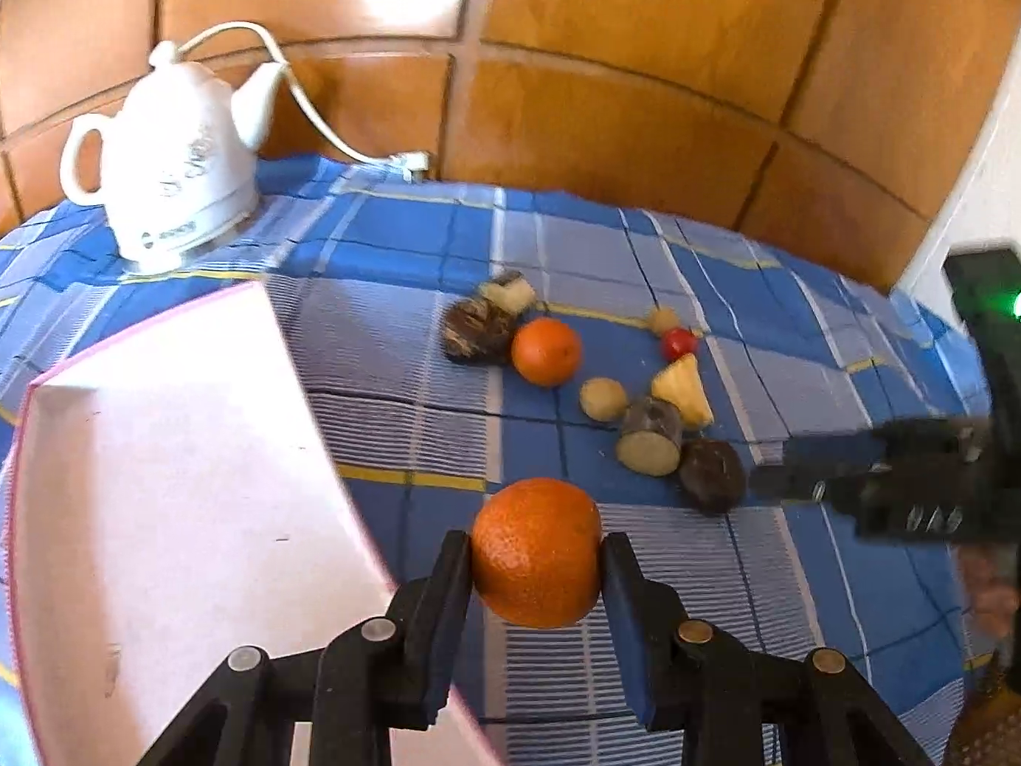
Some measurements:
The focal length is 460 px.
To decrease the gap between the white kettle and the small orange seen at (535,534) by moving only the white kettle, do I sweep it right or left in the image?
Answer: right
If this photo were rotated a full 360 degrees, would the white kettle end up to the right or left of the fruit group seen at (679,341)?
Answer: left
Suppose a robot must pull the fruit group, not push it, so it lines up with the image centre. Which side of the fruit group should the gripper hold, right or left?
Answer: left
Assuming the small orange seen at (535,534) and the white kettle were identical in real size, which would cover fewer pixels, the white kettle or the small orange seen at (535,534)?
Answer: the white kettle
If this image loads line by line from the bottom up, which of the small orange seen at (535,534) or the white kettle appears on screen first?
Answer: the small orange
